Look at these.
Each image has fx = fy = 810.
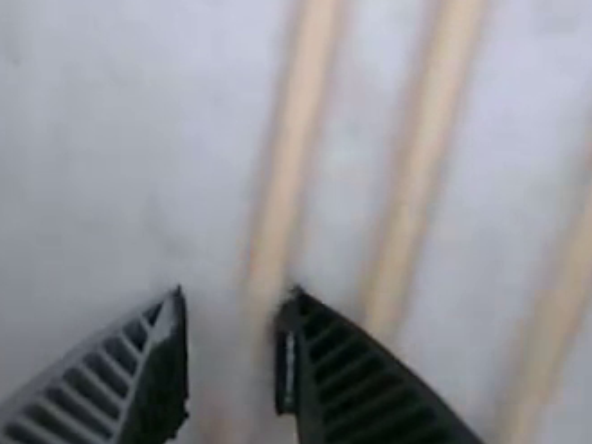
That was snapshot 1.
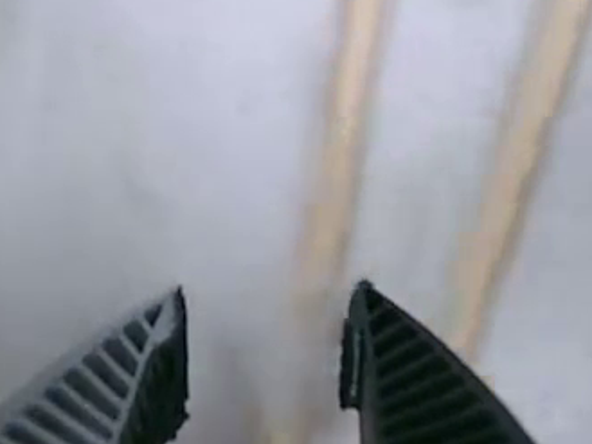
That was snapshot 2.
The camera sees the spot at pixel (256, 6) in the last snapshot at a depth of thirteen centimetres.
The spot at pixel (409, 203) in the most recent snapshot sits fourteen centimetres from the camera.
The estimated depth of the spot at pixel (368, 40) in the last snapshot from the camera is thirteen centimetres.
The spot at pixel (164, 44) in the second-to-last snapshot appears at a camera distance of twelve centimetres.
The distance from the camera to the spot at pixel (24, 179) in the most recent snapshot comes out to fourteen centimetres.
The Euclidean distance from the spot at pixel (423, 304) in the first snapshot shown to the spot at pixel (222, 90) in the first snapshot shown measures four centimetres.
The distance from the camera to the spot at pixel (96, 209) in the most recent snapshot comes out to fourteen centimetres.
